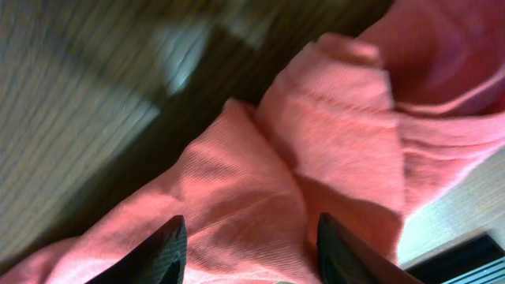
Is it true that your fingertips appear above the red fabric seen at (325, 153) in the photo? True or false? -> False.
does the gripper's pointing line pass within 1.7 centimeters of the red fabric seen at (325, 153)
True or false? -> False.
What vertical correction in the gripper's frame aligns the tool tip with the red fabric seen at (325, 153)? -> Up 3.0 centimeters.
